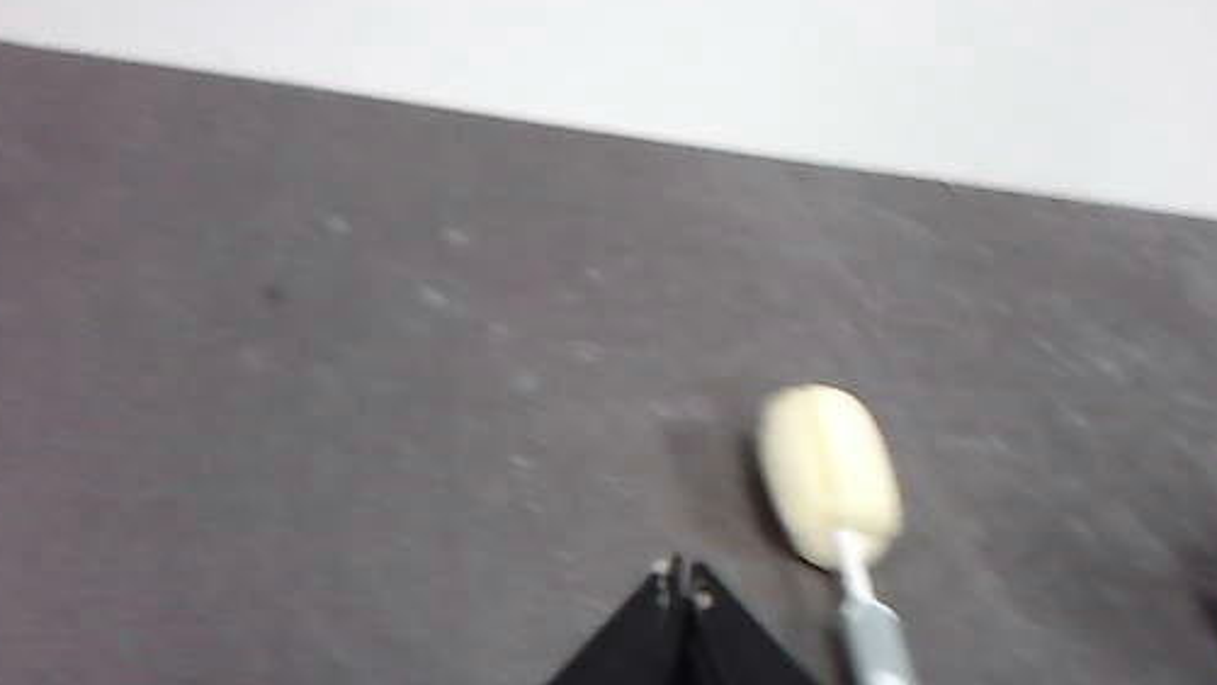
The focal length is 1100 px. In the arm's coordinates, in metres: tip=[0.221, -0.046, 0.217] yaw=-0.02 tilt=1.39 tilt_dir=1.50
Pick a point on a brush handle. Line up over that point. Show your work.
Brush handle: at (870, 630)
Going straight down, the gripper lands: below the image
Gap right in the image ≈ 0.117 m
Gap up in the image ≈ 0.210 m
Image right, in the arm's axes = (cos(yaw), sin(yaw)) = (cos(-0.02), sin(-0.02)) = (1.000, -0.020)
Image up, in the arm's axes = (-sin(yaw), cos(yaw)) = (0.020, 1.000)
Move = gap right · image right + gap up · image up = 0.117 · (1.000, -0.020) + 0.210 · (0.020, 1.000) = (0.121, 0.208) m
Goal = tip + move = (0.221, -0.046) + (0.121, 0.208) = (0.342, 0.162) m
Distance to move = √(0.121² + 0.208²) = 0.241 m
Already lined up (within 0.02 m)? 0.241 ≥ 0.02, so no
